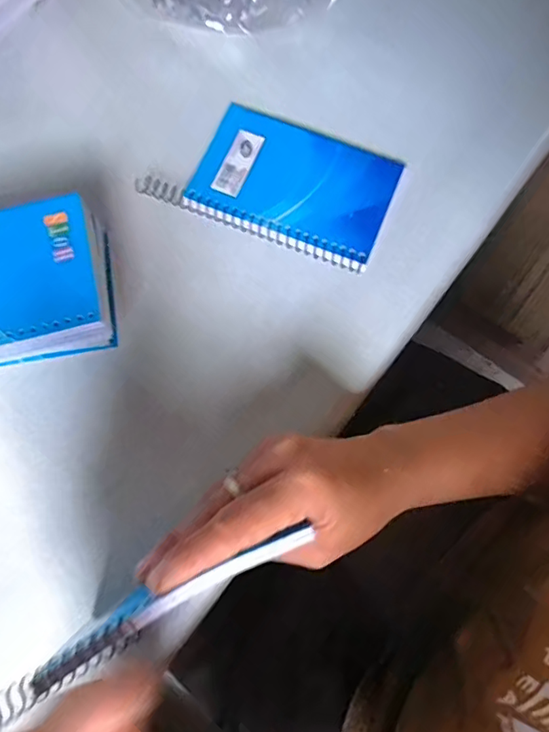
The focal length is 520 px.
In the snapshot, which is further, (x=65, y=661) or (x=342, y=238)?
(x=342, y=238)

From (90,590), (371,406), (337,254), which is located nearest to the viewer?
(90,590)

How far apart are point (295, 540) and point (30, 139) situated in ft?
1.081

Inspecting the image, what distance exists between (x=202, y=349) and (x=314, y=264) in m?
0.091

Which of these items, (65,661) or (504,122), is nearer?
(65,661)

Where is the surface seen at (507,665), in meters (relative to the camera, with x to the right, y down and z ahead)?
(0.110, 0.141, 0.243)

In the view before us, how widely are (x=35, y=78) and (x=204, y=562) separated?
0.361 metres

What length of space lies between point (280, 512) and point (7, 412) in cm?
19.4

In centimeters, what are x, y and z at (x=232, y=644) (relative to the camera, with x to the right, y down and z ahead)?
(-3.1, 20.6, 38.2)

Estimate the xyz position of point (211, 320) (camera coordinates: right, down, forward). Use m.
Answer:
(-0.040, -0.029, 0.331)

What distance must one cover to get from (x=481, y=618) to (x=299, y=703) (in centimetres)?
16.5

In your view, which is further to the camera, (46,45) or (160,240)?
(46,45)

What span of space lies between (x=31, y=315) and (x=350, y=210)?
0.206 meters

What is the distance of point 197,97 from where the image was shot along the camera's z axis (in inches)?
14.87

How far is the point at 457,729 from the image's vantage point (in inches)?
9.61

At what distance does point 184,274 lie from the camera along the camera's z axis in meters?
0.336

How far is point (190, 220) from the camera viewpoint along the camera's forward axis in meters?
0.342

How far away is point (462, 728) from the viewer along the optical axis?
242 mm

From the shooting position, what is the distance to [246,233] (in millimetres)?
340

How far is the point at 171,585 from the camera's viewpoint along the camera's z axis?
0.216 meters

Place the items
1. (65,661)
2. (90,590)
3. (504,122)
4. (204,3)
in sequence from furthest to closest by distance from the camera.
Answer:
(504,122)
(204,3)
(90,590)
(65,661)

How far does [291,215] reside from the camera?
0.341 m

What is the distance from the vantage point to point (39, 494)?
12.10 inches
